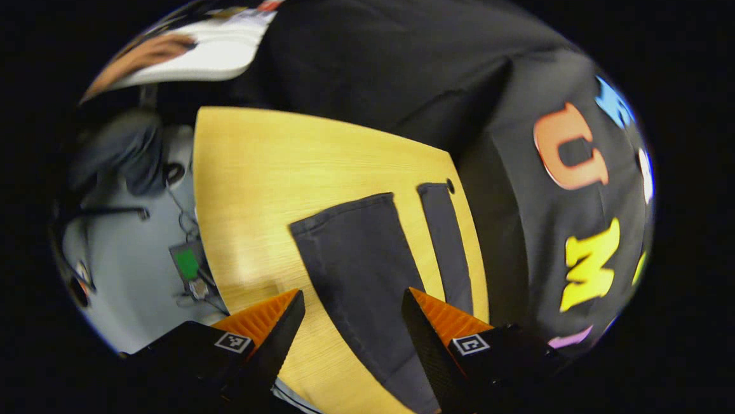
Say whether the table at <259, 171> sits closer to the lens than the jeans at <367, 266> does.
yep

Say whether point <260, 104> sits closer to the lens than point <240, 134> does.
nope

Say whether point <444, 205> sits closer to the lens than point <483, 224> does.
yep

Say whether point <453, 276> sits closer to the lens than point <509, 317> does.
yep

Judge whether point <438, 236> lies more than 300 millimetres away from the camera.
yep

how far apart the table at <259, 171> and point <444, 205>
A string stretched from the table at <259, 171> to point <444, 205> would measure 402 millimetres.

